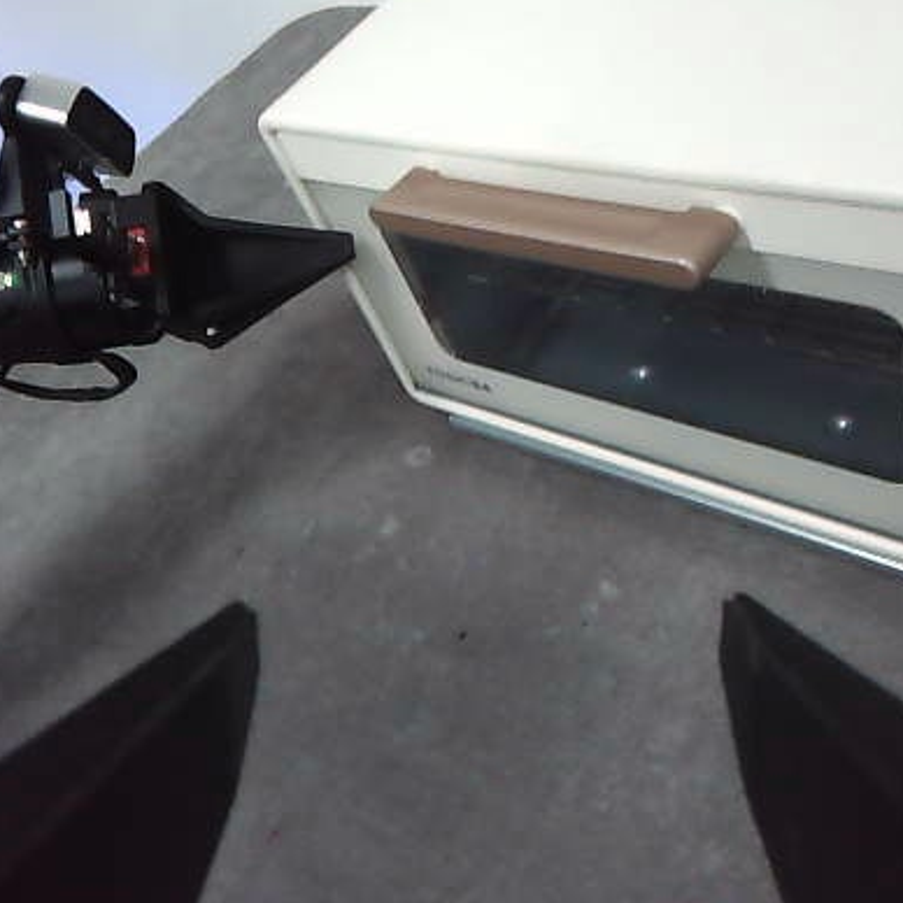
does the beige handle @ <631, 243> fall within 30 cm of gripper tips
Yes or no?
Yes.

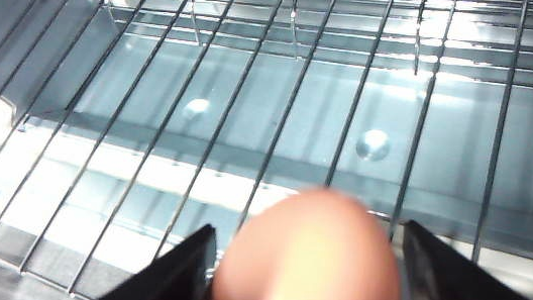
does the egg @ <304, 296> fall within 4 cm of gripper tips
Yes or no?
Yes.

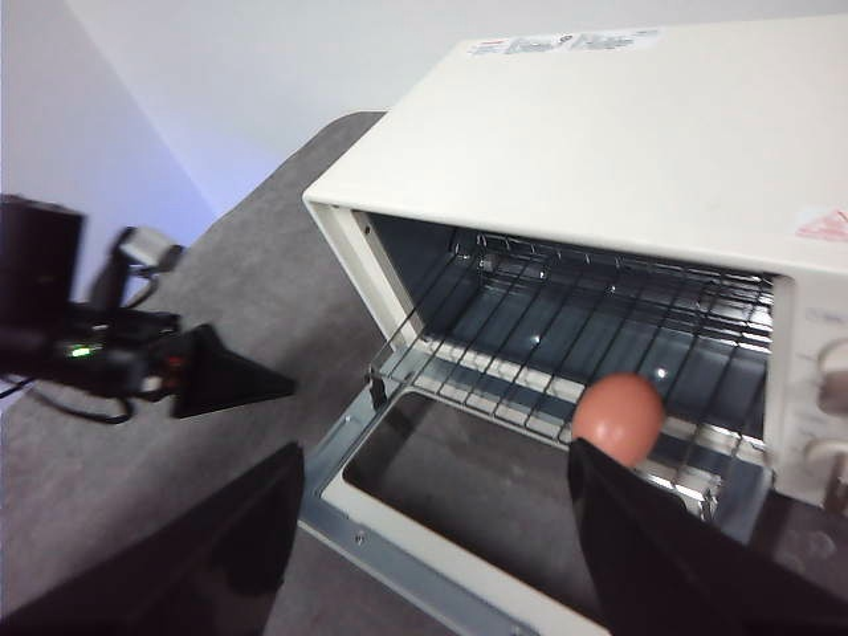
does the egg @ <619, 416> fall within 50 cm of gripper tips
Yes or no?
Yes.

